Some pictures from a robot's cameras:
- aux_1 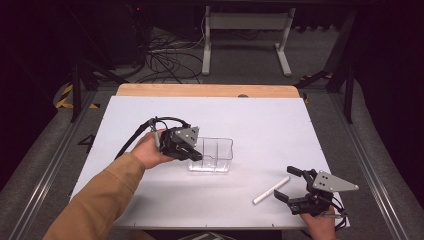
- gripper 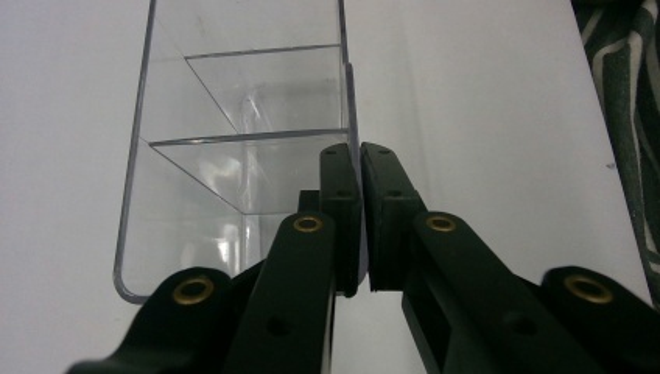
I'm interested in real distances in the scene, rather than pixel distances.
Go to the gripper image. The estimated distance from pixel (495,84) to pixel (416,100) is 51 mm.
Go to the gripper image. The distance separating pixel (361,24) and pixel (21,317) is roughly 278 mm.
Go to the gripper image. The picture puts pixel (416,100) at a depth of 214 mm.
